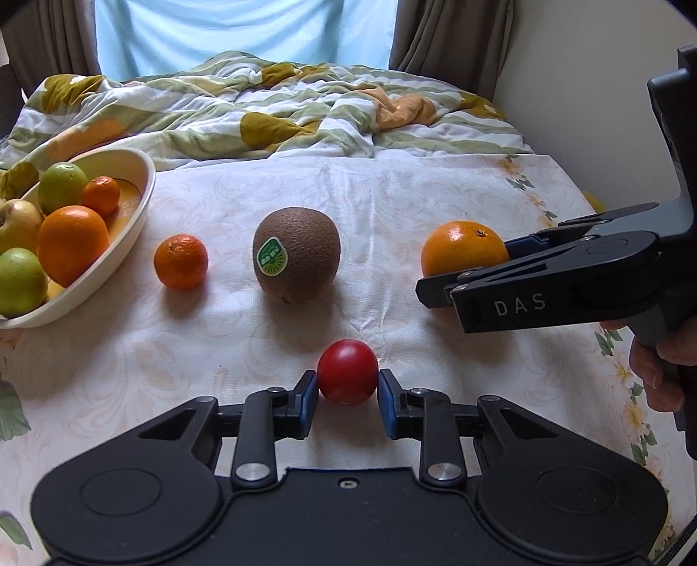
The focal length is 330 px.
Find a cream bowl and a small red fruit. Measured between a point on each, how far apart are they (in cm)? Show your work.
Cream bowl: pixel (138, 209), depth ≈ 17.7 cm
Small red fruit: pixel (347, 371), depth ≈ 13.6 cm
Gap in the image plane ≈ 16.7 cm
Depth gap = 17.7 − 13.6 = 4.1 cm
Total distance = √(gap in the image plane² + depth gap²) = √(16.7² + 4.1²) = 17.2 cm
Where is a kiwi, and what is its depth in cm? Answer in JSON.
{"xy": [296, 260], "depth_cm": 16.6}
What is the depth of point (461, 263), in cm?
17.5
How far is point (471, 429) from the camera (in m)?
0.094
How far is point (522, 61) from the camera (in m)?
0.797
